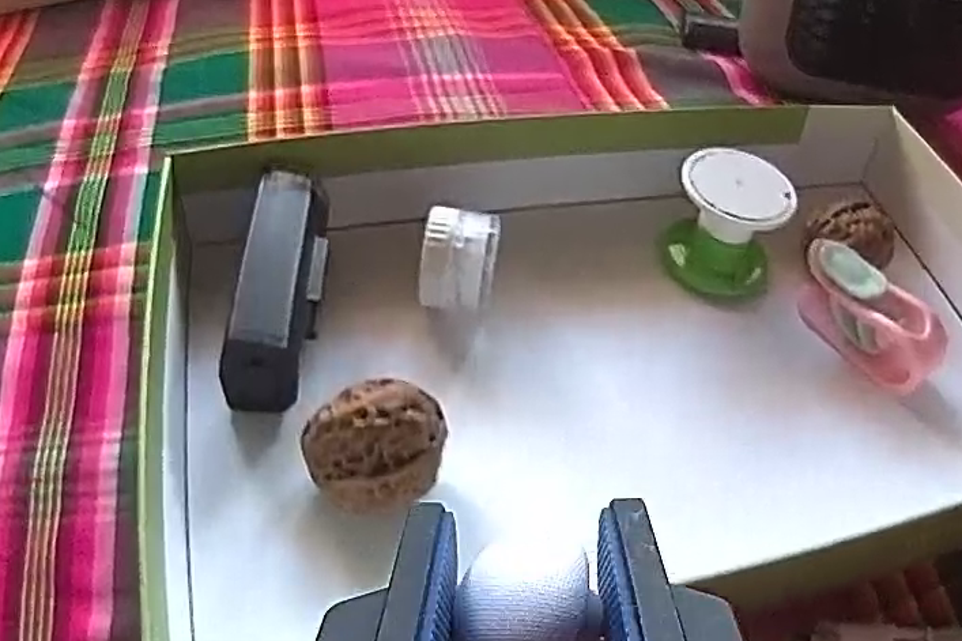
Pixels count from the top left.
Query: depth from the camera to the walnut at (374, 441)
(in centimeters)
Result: 17.1 cm.
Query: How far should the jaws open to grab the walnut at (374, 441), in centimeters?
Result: 3.1 cm.
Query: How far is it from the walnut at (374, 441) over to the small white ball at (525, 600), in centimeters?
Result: 7.3 cm.
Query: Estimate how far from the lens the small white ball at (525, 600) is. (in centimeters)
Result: 10.7 cm.
